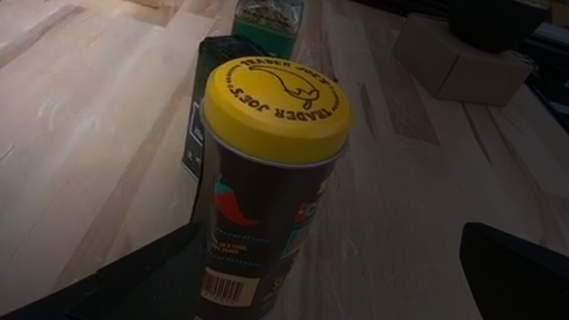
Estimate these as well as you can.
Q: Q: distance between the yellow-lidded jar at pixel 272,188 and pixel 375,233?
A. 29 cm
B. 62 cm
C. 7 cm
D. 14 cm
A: D. 14 cm
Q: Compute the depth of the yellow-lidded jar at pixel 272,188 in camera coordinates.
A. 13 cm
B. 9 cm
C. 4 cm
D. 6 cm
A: A. 13 cm
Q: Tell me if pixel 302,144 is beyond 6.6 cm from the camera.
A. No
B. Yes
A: B. Yes
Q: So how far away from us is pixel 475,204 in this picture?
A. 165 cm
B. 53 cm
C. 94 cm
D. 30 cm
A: D. 30 cm
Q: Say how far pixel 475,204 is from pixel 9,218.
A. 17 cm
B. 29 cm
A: B. 29 cm
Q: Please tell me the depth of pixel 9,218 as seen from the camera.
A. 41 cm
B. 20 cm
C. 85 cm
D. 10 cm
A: B. 20 cm
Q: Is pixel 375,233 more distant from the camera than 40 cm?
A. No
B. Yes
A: A. No
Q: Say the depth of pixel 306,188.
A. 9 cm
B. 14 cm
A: B. 14 cm
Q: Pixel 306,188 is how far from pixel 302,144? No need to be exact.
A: 2 cm
